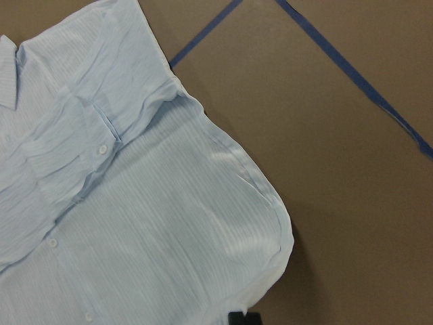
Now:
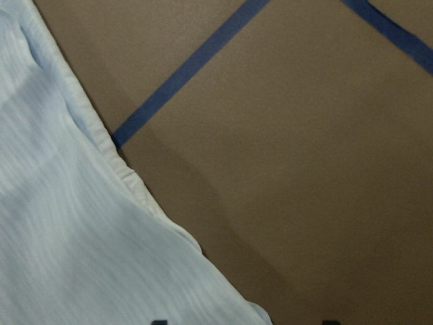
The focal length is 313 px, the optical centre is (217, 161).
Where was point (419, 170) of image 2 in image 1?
[296, 75]
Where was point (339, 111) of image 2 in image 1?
[266, 50]
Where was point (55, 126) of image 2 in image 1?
[145, 56]
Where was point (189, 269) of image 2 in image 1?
[196, 117]
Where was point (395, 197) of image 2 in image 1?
[284, 86]
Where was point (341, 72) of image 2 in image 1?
[270, 33]
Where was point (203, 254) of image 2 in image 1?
[203, 113]
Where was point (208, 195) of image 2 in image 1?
[207, 87]
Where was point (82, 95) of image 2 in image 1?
[157, 43]
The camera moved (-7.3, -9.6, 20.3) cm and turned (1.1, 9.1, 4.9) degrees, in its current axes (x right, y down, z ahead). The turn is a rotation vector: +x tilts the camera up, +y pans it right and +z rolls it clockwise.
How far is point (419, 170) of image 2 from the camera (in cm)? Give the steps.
In image 1: (296, 75)
Lens distortion: small
Without the rotation = (296, 75) rotated by (-1.1, -9.1, -4.9) degrees = (237, 79)
Shift in x = 237 - 419 = -182 px
Pixels from centre = 237 - 217 = 20 px
Depth = (focal length * move right - pixels from centre * move ahead) / shift = (313 * (-7.3) - 20 * 20.3) / (-182) = (-2284.9 - 406) / (-182) = -2690.9 / (-182) = 14.8 cm
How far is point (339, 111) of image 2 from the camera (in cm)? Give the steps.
In image 1: (266, 50)
Lens distortion: small
Without the rotation = (266, 50) rotated by (-1.1, -9.1, -4.9) degrees = (207, 56)
Shift in x = 207 - 339 = -132 px
Pixels from centre = 207 - 217 = -10 px
Depth = (focal length * move right - pixels from centre * move ahead) / shift = (313 * (-7.3) - (-10) * 20.3) / (-132) = (-2284.9 - (-203)) / (-132) = -2081.9 / (-132) = 15.8 cm
